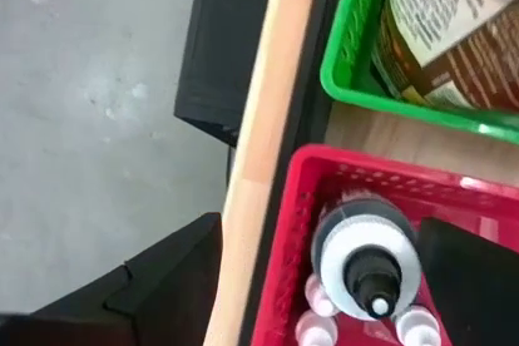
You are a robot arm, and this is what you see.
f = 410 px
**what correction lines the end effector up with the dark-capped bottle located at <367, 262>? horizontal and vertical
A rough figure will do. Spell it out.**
right twelve millimetres and down seven millimetres

